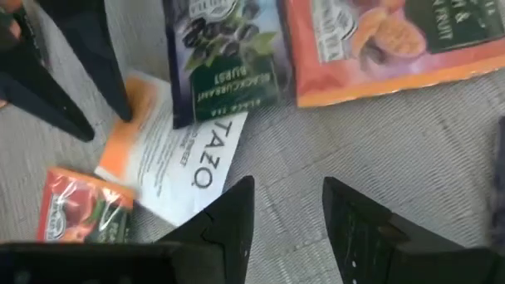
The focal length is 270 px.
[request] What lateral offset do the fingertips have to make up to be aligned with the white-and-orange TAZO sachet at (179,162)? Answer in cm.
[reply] left 5.3 centimetres
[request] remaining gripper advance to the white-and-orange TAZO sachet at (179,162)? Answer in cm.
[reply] 2.5 centimetres
